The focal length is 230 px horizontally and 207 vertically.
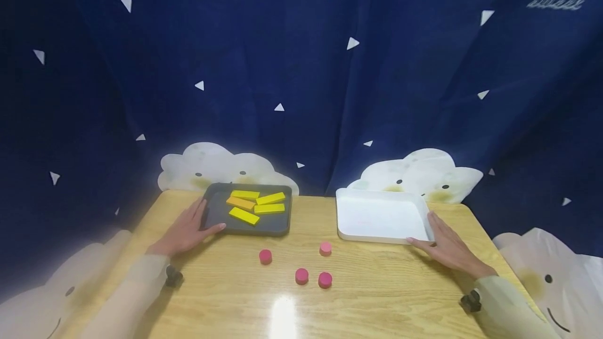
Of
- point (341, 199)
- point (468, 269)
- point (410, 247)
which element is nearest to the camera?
point (468, 269)

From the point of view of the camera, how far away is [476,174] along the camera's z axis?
0.631 m

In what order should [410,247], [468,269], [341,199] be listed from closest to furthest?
[468,269]
[410,247]
[341,199]

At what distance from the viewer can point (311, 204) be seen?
2.343 ft

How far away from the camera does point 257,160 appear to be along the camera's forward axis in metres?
0.653

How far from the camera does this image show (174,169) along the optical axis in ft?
2.223

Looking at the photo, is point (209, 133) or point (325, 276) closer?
point (325, 276)

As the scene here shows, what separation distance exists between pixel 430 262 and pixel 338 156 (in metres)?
0.376

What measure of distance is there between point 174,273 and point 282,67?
0.533 meters

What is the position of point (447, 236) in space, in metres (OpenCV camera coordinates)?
(0.363, 0.184, 0.551)

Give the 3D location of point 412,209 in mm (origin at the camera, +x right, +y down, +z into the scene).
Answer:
(347, 136, 686)

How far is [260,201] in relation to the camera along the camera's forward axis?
0.699m

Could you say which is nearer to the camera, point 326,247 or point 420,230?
point 326,247

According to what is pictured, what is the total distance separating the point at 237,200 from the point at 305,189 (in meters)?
0.214

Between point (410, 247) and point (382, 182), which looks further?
point (382, 182)

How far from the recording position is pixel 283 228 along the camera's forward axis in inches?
25.04

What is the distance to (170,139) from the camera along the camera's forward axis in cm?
61.6

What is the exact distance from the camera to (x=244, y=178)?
27.97 inches

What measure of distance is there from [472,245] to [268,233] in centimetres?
55.2

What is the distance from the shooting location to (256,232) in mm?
627

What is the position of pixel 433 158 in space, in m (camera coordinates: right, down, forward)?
(0.366, -0.034, 0.613)

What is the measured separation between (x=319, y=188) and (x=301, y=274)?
0.287 meters

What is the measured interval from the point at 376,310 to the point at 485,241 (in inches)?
15.28
